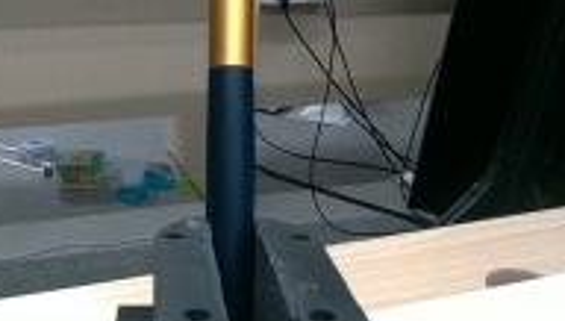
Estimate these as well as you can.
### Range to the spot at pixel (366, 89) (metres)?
Approximately 1.73m.

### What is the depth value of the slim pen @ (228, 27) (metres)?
The slim pen @ (228, 27) sits about 0.11m away.

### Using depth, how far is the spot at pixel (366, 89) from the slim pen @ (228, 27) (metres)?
Around 1.64m, point to point.

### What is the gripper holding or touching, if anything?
It is holding a slim, pen-like object that is dark blue with a gold section.

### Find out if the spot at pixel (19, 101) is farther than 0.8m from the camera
Yes

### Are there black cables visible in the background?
Yes, several black cables hang in the background.

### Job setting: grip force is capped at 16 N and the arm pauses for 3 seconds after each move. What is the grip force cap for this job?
16 N

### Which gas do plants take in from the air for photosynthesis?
Plants take in carbon dioxide for photosynthesis.

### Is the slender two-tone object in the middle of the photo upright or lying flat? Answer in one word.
Upright

